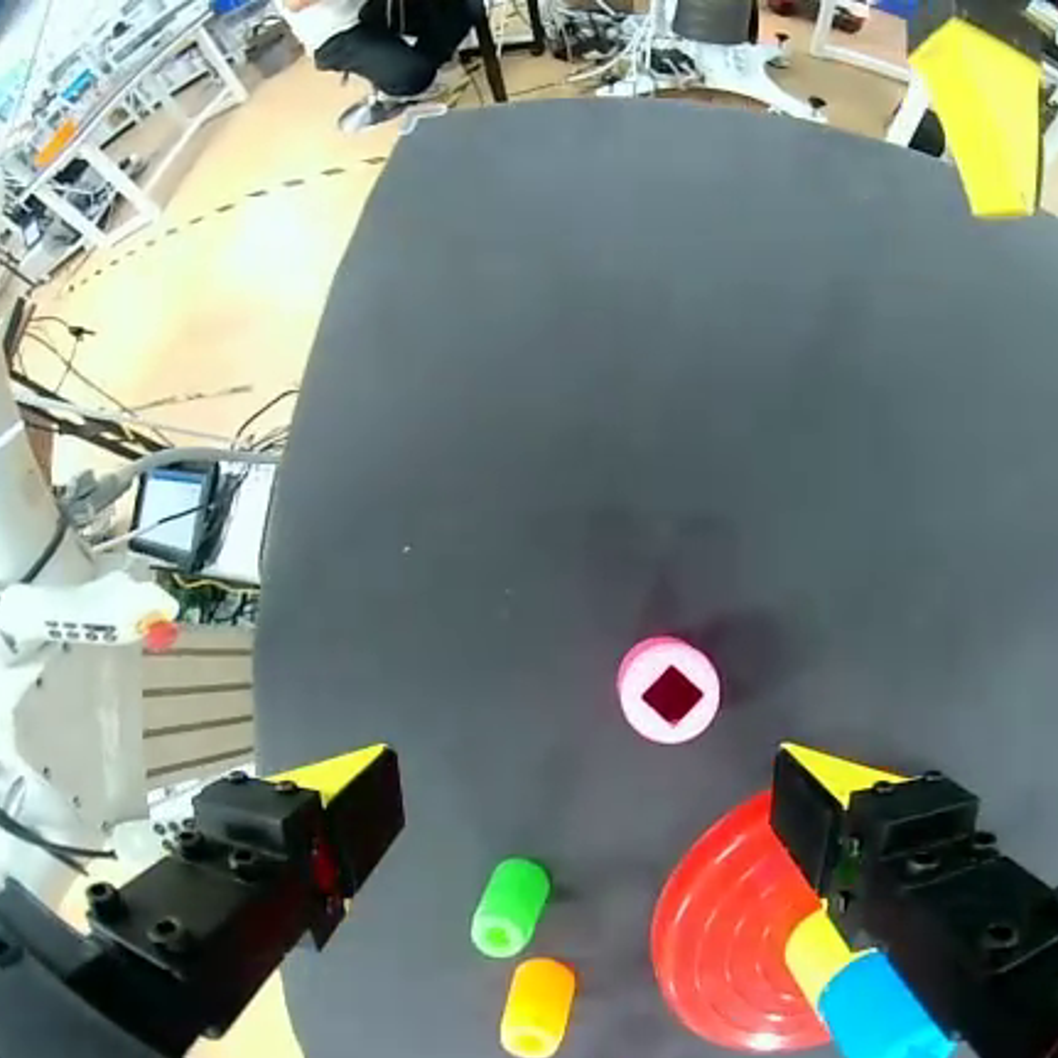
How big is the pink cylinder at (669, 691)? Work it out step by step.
Physical size: about 3.9 cm
Endpoints: (629, 651), (706, 728)
Apparent size = sqrt((706 - 629)^2 + (728 - 651)^2) = 109 px
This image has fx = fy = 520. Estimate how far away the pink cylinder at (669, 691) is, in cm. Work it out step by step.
Distance = focal length * physical size / apparent size = 520 * 3.9 / 109 = 18.6 cm
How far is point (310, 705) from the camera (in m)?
0.236
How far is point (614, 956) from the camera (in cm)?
21.0
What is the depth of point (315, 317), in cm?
113.3
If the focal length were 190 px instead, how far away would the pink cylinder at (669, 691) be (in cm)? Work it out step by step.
Distance = focal length * physical size / apparent size = 190 * 3.9 / 109 = 6.8 cm
